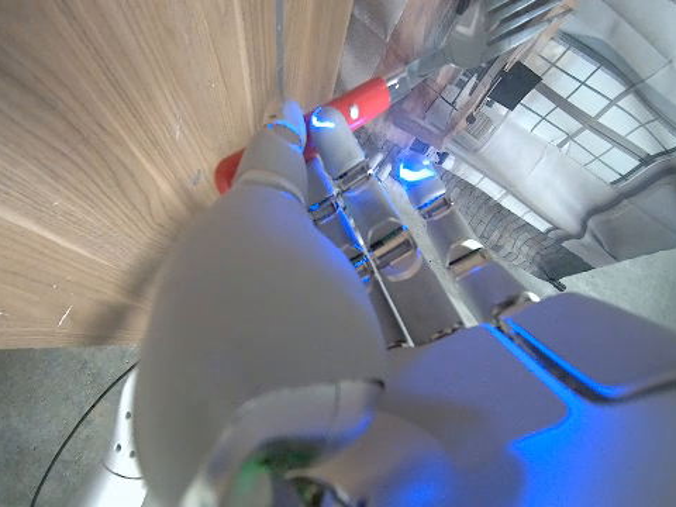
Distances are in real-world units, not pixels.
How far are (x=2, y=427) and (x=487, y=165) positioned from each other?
135.6 centimetres

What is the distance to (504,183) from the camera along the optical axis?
825mm

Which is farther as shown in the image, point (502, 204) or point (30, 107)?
point (502, 204)

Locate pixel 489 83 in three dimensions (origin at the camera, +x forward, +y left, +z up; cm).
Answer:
(66.2, -29.5, 30.7)

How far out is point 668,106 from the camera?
21.55 inches

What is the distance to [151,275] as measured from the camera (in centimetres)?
46.5

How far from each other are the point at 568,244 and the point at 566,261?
0.247 ft

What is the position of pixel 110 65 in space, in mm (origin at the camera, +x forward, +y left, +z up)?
(235, 178, 135)

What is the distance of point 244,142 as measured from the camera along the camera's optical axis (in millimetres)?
524

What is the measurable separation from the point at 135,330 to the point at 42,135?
0.391 m

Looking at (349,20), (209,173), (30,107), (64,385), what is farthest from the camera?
(64,385)

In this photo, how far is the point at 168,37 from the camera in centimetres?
27.4

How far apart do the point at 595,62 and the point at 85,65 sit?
710mm

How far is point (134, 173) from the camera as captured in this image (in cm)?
31.8

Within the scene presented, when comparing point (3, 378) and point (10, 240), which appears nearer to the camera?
point (10, 240)

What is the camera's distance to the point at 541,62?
59.6 centimetres

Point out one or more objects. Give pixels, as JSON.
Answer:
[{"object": "red handle", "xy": [355, 102]}]

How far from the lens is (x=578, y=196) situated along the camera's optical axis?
29.94 inches
